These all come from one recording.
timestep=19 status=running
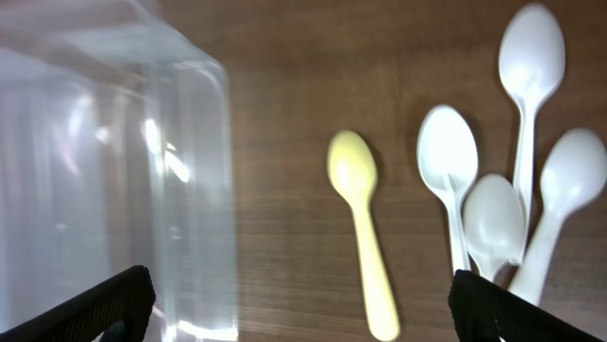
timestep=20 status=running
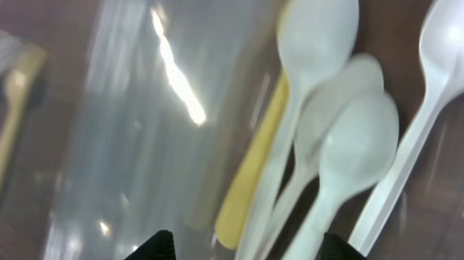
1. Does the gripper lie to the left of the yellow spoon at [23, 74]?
nope
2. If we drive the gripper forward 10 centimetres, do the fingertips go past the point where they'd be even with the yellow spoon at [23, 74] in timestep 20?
nope
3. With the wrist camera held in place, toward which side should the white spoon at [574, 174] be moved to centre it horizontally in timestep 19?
left
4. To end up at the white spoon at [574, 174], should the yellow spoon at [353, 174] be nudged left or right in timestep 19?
right
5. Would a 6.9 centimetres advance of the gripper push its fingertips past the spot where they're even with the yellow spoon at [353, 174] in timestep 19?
nope
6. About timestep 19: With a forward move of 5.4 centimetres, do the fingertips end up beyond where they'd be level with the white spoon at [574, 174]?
nope
